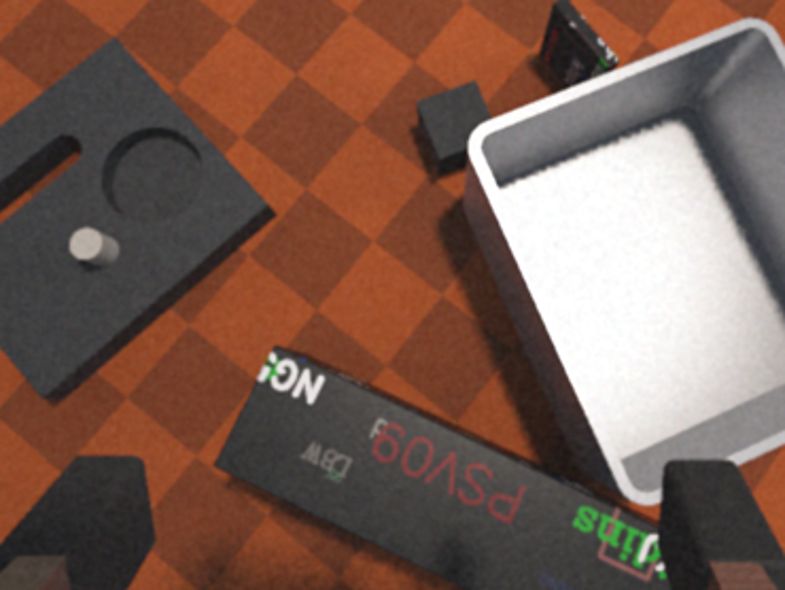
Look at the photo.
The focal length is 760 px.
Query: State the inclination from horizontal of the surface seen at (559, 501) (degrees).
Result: Roughly 0°
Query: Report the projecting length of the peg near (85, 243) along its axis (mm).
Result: Roughly 18 millimeters
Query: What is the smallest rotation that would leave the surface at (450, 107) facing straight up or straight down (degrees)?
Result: Roughly 0°
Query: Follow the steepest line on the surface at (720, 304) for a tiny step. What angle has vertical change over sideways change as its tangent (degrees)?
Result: Roughly 0°
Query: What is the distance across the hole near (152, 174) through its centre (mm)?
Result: Roughly 46 millimeters
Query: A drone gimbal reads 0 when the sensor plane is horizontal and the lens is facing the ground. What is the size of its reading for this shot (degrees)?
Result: Roughly 8°
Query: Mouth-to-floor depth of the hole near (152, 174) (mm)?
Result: Roughly 12 millimeters
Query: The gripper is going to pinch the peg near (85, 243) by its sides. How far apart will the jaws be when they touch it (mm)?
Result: Roughly 13 millimeters
